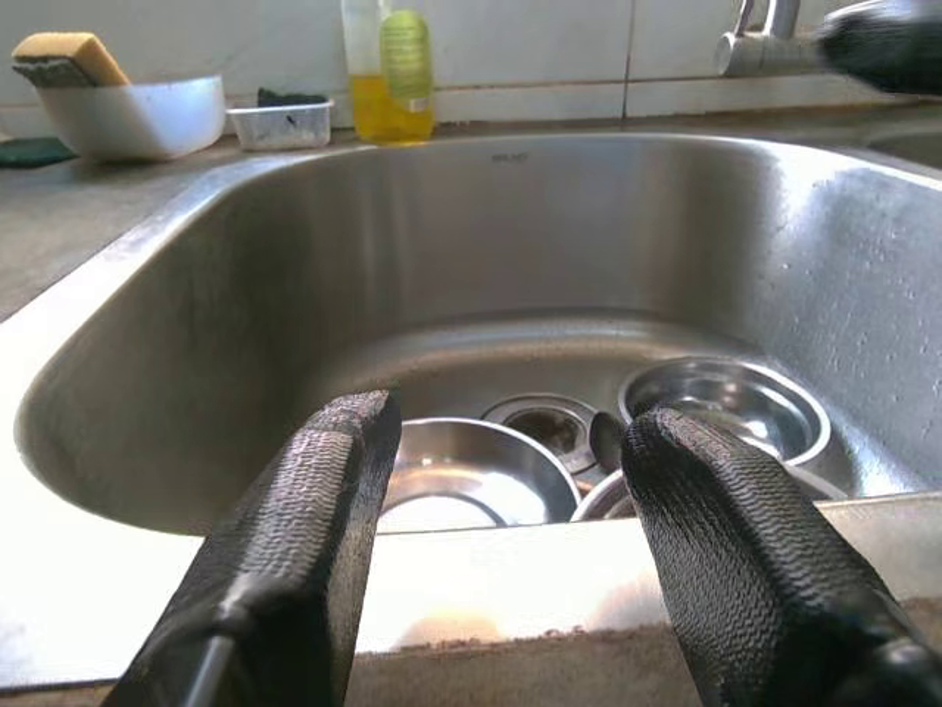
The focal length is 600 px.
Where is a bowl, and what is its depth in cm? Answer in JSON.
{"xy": [139, 121], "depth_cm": 43.4}
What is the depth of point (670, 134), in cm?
50.6
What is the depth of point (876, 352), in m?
0.392
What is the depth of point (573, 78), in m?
0.546
